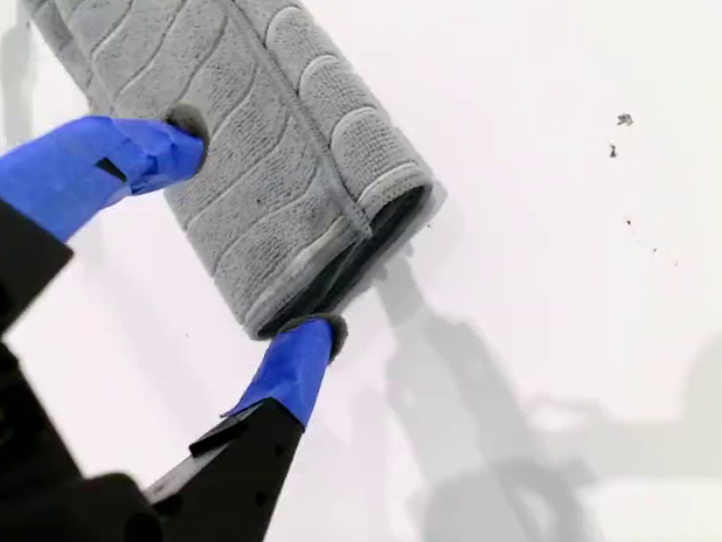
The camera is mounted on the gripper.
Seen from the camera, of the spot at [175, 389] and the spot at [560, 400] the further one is the spot at [175, 389].
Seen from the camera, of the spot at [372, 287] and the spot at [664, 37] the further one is the spot at [372, 287].
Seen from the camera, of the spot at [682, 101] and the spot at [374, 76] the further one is the spot at [374, 76].
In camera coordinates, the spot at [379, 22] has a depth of 19.1 centimeters.
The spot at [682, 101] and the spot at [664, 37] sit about 1.8 centimeters from each other.
